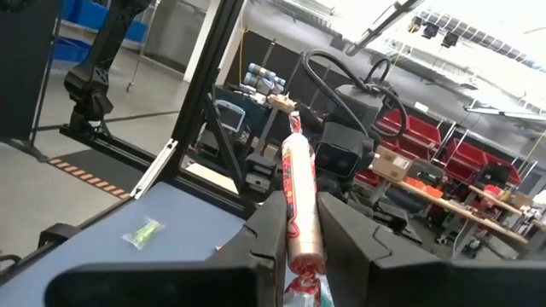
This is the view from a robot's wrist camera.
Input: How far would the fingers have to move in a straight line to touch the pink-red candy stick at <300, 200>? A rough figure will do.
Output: 1 centimetre
